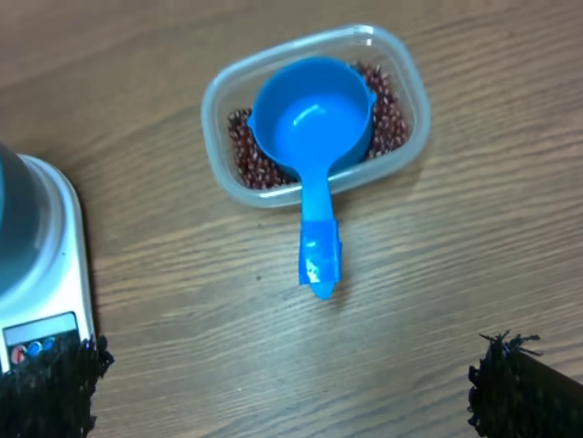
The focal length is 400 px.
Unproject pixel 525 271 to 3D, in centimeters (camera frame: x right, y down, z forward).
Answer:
(18.2, 4.1, 30.5)

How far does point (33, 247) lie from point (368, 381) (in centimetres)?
28.3

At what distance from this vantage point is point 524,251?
30.9cm

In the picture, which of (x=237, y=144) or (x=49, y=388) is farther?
(x=237, y=144)

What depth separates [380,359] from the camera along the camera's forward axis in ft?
1.006

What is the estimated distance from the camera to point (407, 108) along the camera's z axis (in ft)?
0.948

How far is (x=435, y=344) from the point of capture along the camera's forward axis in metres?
0.303

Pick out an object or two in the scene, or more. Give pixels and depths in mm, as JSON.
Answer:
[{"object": "bowl", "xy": [15, 208], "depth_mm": 280}, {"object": "small blue scoop", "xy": [313, 116], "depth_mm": 326}]

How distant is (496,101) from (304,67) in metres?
0.174

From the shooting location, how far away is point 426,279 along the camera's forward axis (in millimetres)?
314

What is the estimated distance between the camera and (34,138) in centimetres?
39.6

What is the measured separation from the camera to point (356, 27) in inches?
11.42

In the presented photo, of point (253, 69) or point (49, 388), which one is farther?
point (253, 69)

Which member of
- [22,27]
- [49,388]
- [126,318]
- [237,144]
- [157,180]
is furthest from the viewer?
[22,27]

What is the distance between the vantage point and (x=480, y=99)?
341mm

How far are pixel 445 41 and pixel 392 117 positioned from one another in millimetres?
119

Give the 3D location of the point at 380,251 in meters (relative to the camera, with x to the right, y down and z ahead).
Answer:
(0.073, 0.026, 0.324)

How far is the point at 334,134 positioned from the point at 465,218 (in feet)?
0.417
